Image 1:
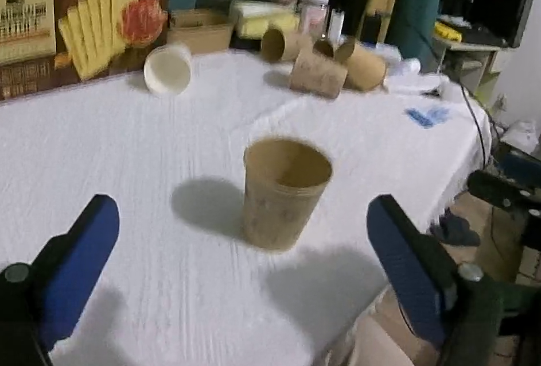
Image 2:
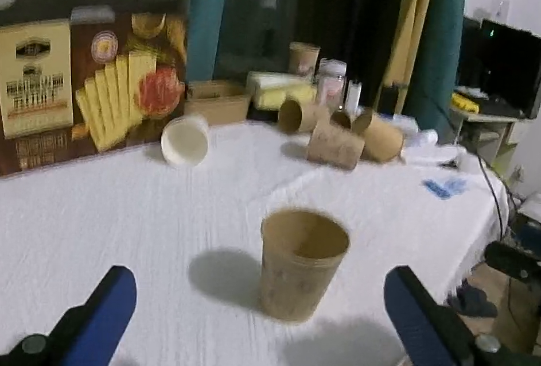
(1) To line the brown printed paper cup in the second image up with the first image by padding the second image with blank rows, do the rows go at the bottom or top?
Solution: bottom
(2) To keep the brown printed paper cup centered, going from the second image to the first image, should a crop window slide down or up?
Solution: up
